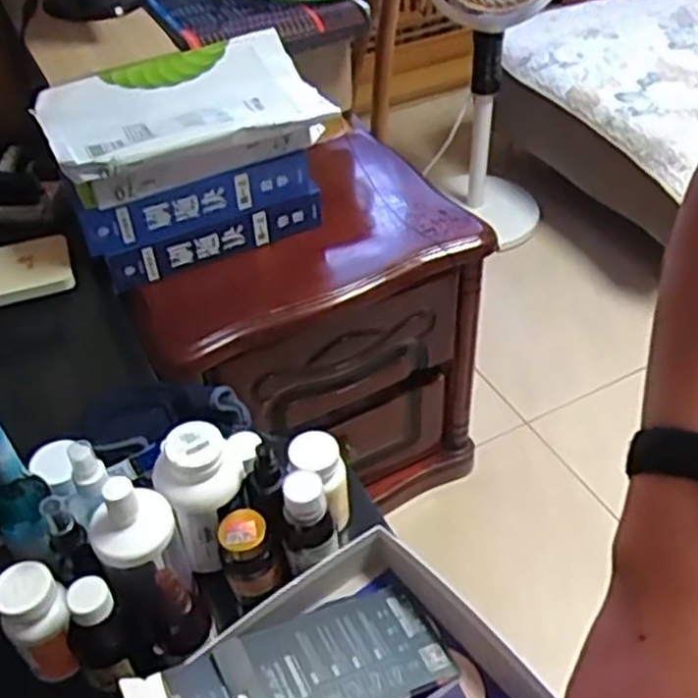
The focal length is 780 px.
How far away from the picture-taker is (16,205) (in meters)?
1.079

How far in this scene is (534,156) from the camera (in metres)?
2.025

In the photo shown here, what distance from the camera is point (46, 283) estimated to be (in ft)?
3.186

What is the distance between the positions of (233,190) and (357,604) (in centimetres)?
58.1

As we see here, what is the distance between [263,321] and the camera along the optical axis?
3.246 ft

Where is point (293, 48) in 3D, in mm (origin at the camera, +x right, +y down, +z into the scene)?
(-82, -441, 1131)

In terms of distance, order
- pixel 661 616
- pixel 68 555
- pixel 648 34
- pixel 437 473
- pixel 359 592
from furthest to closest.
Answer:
1. pixel 648 34
2. pixel 437 473
3. pixel 359 592
4. pixel 68 555
5. pixel 661 616

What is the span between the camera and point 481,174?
203.0cm

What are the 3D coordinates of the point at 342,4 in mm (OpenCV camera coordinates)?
(-11, -544, 1215)

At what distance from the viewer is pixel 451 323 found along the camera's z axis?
3.904ft

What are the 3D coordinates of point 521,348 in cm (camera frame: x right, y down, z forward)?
(38.1, -0.2, 172.9)

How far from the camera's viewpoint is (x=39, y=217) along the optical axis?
109.3 cm

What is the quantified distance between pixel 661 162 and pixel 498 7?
47.2 centimetres

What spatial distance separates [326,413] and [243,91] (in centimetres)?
47.8

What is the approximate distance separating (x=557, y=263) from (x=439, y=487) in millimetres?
744

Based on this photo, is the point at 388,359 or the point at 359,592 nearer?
the point at 359,592

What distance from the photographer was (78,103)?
0.993m

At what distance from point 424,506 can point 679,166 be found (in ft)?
2.757

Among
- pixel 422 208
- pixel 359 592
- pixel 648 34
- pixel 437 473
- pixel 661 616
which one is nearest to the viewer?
pixel 661 616

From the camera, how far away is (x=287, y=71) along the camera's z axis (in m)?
1.094

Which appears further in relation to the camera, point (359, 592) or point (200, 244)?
point (200, 244)

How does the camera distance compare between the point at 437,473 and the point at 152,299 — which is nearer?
the point at 152,299

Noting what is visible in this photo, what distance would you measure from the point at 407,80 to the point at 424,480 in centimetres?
137.7
